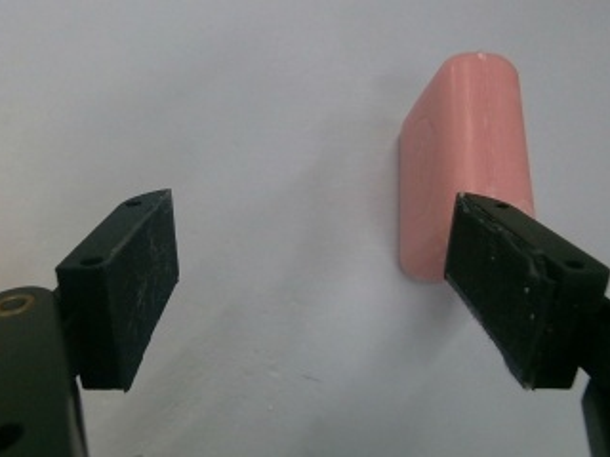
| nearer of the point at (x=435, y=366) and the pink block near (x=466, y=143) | The pink block near (x=466, y=143) |
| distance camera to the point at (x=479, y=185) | 13 cm |
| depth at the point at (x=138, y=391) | 15 cm |
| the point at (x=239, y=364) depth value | 15 cm |
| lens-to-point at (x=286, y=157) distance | 19 cm |
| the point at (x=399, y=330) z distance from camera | 17 cm |
